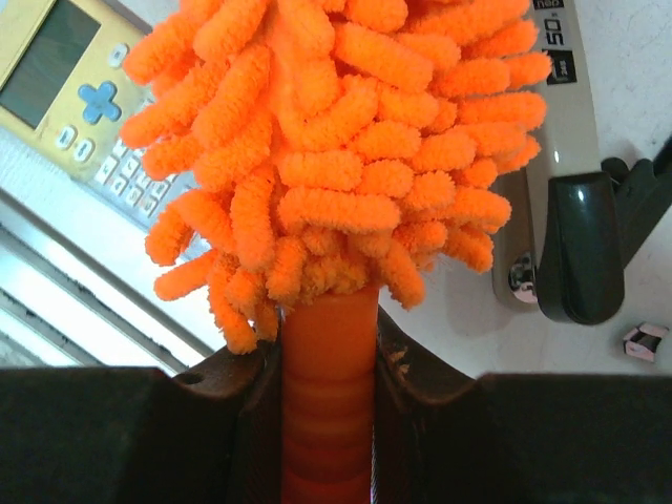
how far past the stapler @ (572, 210) is point (431, 318), depth-wise
A. 6.2 centimetres
B. 9.8 centimetres
C. 24.2 centimetres
D. 15.4 centimetres
Answer: A. 6.2 centimetres
how far past point (212, 107) is point (660, 364), depth-wise
A. 2.0 centimetres
B. 7.7 centimetres
C. 3.9 centimetres
D. 15.0 centimetres
Answer: D. 15.0 centimetres
how far past point (258, 167) is point (643, 198), depth-wise
A. 8.1 centimetres
B. 12.6 centimetres
Answer: B. 12.6 centimetres
Work out how far point (446, 328) is from the camera's viewpoint.
A. 50.6 centimetres
B. 23.2 centimetres
Answer: B. 23.2 centimetres
Find the distance between point (593, 344) and the camera.
A. 23.5 centimetres
B. 7.5 centimetres
C. 13.3 centimetres
D. 41.7 centimetres
Answer: A. 23.5 centimetres
Based on this photo, what's the distance between the stapler @ (572, 210) and point (643, 198)?
A. 4.2 centimetres
B. 7.2 centimetres
C. 12.2 centimetres
D. 20.6 centimetres
Answer: B. 7.2 centimetres
